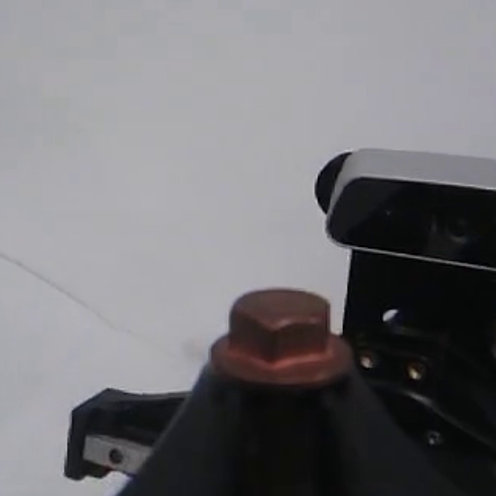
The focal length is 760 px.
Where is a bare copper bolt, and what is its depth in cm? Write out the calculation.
Position in the image: (279, 343)
Edges: (279, 384), (283, 290)
Apparent size = sqrt((283 - 279)^2 + (384 - 290)^2) = 94 px
Real size: about 1.3 cm
Distance = focal length * real size / apparent size = 760 * 1.3 / 94 = 10.5 cm
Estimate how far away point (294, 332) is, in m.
0.103
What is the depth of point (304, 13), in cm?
70.8
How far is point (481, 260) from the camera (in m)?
0.208
